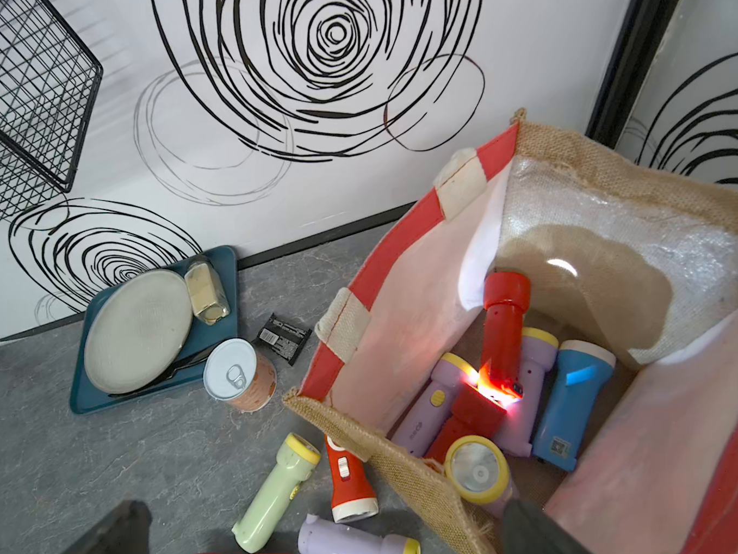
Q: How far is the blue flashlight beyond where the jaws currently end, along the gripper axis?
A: 22cm
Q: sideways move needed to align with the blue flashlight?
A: 23cm to the right
